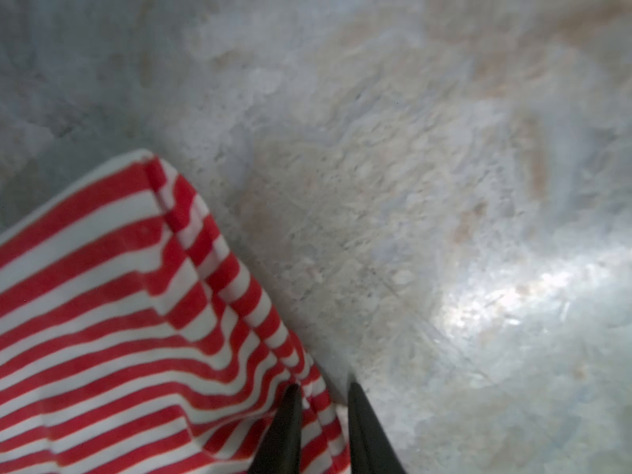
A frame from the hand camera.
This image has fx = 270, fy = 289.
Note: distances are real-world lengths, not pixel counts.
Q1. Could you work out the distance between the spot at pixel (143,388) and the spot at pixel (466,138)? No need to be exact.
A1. 11 cm

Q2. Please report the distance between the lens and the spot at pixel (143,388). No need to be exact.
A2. 8 cm

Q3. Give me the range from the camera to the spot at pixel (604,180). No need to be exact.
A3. 6 cm

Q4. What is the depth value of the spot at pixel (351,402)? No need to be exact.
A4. 8 cm

